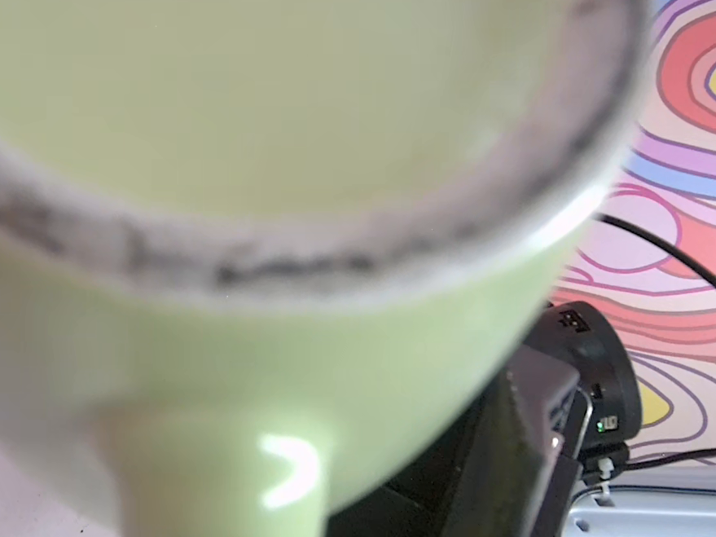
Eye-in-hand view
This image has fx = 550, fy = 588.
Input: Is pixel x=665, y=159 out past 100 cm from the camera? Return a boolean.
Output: False
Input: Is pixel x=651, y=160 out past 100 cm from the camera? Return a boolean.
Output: False
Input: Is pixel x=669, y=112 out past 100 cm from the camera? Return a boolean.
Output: False
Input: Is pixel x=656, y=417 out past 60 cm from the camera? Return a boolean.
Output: True
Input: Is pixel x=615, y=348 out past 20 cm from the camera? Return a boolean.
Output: True
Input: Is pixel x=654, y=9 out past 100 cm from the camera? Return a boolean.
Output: False
